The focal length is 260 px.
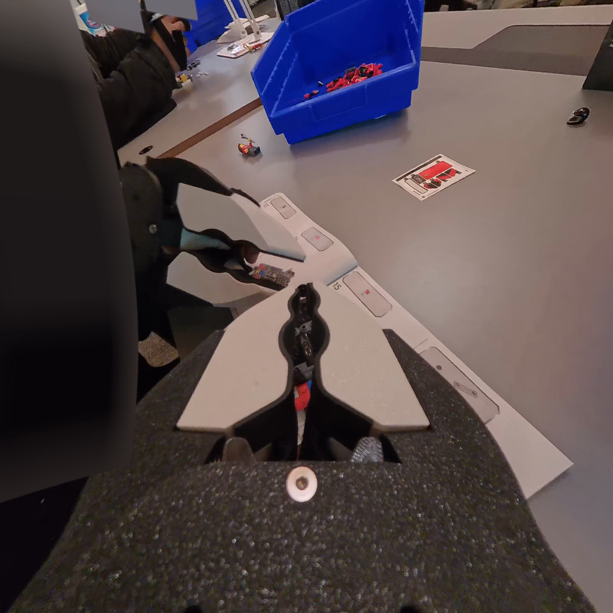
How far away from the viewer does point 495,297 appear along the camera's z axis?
19.6 cm

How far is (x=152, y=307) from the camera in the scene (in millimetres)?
287

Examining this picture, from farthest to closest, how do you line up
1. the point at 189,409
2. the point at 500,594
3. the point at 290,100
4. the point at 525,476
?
the point at 290,100, the point at 525,476, the point at 189,409, the point at 500,594

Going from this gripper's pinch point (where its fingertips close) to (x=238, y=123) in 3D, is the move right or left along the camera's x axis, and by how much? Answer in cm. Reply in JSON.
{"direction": "left", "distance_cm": 14.1}

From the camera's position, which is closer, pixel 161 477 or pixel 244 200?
pixel 161 477

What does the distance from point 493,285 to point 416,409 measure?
0.601 ft

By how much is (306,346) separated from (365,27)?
2.046 feet

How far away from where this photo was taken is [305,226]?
11.85 inches

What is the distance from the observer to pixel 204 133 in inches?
21.69

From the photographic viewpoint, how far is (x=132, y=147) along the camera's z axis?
0.632 m

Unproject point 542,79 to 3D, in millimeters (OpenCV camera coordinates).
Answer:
(300, -288, 327)

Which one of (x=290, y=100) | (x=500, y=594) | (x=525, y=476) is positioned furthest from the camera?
(x=290, y=100)

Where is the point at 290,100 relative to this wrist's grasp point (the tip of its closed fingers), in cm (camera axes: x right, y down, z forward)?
(-2.8, -35.1, 30.7)

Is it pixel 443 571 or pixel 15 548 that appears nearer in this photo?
pixel 443 571

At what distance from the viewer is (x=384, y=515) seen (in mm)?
45

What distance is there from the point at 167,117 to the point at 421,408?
2.943 ft

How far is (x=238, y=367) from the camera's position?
0.262 feet

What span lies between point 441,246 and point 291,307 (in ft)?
0.619

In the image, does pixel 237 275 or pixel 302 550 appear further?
pixel 237 275

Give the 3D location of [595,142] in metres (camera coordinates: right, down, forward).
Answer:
(0.279, -0.159, 0.249)

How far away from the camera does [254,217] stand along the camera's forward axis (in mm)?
149

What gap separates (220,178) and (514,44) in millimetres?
500

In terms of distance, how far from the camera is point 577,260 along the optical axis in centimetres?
19.3

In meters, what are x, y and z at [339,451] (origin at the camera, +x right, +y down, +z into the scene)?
(0.022, 0.094, 0.168)

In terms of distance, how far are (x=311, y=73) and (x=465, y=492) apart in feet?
2.324

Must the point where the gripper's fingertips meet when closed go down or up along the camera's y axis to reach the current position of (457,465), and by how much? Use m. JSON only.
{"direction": "down", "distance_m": 0.044}

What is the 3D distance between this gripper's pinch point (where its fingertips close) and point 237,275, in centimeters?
4.8
